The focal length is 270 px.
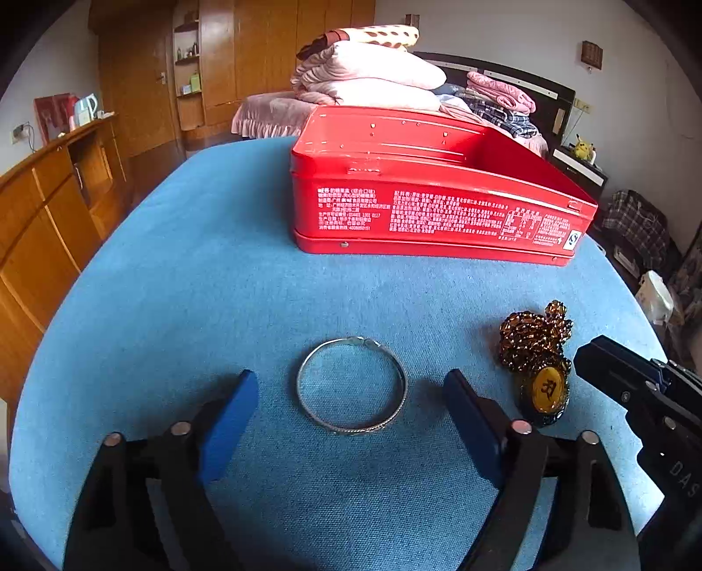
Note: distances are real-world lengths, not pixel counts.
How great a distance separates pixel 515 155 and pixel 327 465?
0.36 metres

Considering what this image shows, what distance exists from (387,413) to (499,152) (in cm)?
34.9

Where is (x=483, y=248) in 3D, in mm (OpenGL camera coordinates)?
(95, 36, -176)

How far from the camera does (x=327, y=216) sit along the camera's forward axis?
15.5 centimetres

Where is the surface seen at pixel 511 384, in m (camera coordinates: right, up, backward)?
(0.083, -0.044, -0.117)

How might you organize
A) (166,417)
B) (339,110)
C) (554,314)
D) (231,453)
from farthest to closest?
(339,110) > (554,314) > (166,417) > (231,453)

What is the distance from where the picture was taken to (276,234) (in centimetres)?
18.9

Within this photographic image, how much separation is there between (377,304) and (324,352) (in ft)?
0.14

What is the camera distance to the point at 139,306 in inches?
5.42

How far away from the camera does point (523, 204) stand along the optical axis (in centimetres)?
14.6

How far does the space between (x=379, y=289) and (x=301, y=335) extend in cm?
5.3

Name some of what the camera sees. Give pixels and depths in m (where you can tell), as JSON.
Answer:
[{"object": "wooden cabinet", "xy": [48, 211]}, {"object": "yellow pendant", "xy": [535, 356], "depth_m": 0.115}, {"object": "table", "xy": [176, 286], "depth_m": 0.151}, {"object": "silver bangle", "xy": [351, 387]}]

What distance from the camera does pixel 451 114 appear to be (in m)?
1.10

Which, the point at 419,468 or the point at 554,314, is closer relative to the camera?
the point at 419,468

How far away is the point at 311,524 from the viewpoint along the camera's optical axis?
75 mm

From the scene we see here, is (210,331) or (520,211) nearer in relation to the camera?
(210,331)

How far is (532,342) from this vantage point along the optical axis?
118mm

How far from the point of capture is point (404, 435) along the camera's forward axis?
0.334 ft
